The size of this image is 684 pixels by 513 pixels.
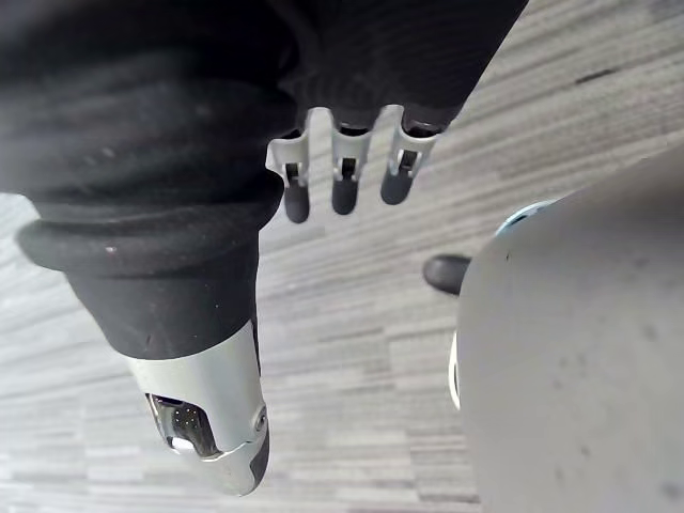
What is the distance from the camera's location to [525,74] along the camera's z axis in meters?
0.542

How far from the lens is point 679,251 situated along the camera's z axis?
3.23 inches

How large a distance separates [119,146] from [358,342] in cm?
59.0

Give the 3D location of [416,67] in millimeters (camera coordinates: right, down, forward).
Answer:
(19, -46, 73)

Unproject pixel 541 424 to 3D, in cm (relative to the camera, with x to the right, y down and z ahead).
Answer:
(6.6, 4.9, 10.1)

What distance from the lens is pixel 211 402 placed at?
6.8cm

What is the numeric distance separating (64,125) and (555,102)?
671 millimetres

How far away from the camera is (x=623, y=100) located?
483 mm

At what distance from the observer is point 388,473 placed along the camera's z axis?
1.832ft

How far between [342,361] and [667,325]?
1.859 feet

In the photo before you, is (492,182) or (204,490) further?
(204,490)

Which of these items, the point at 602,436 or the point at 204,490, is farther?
the point at 204,490

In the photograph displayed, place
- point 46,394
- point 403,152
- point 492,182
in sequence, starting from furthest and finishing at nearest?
point 46,394, point 492,182, point 403,152

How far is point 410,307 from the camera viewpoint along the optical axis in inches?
22.61

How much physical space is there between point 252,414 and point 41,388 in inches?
53.56

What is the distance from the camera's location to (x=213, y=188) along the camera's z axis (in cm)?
5.3

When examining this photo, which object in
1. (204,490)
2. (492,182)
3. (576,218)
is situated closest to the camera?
(576,218)

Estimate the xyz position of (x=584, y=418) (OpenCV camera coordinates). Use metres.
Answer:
(0.070, 0.042, 0.089)

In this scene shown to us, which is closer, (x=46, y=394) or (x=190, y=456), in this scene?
(x=190, y=456)

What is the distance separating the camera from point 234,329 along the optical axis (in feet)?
0.221

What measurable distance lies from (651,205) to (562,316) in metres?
0.042

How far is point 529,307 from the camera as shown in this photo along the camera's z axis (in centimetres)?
11.5

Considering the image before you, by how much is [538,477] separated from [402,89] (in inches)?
4.71
